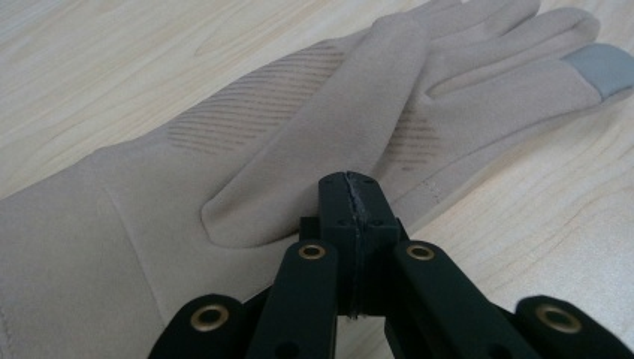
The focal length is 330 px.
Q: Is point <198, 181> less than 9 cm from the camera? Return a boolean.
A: false
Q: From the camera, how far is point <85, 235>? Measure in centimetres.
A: about 10.1 cm
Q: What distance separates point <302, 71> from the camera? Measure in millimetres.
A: about 123 mm
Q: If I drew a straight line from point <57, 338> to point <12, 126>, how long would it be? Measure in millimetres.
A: about 112 mm
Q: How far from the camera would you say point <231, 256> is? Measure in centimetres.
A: about 9.7 cm
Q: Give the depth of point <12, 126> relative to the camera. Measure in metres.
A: about 0.147 m
